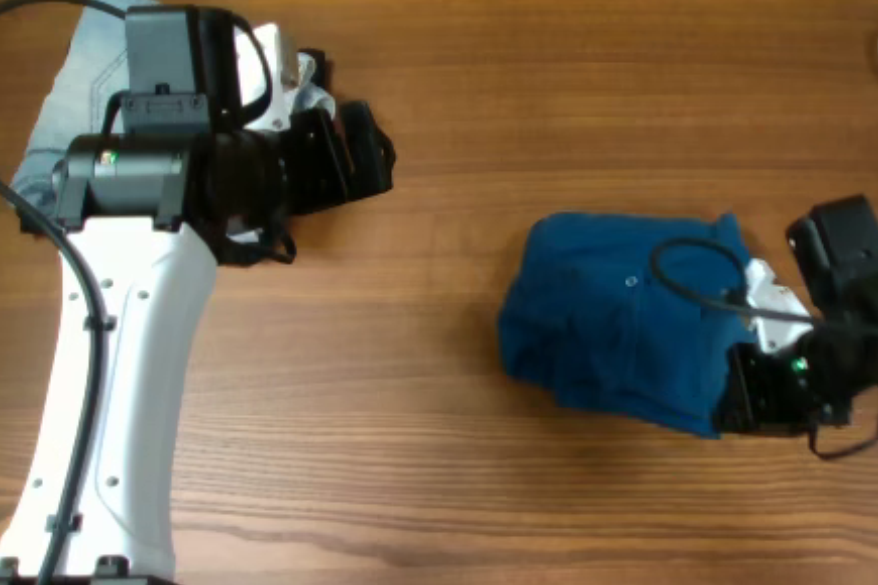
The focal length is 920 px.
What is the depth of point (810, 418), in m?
0.714
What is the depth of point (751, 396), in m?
0.692
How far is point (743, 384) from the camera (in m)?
0.696
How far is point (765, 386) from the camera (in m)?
0.704
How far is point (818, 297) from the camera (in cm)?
66.1
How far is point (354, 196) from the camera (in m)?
0.656
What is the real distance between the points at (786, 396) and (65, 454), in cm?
48.0
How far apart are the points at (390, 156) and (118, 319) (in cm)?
31.3
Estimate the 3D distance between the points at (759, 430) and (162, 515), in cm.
43.4
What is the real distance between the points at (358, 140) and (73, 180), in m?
0.218
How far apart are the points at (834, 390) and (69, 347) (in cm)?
48.8
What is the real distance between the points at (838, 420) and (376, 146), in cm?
41.0
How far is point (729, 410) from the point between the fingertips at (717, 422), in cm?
1.8
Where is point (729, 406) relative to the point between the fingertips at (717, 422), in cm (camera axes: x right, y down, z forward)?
0.7, -1.5, -1.9
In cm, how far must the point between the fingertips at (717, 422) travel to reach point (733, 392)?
4.3
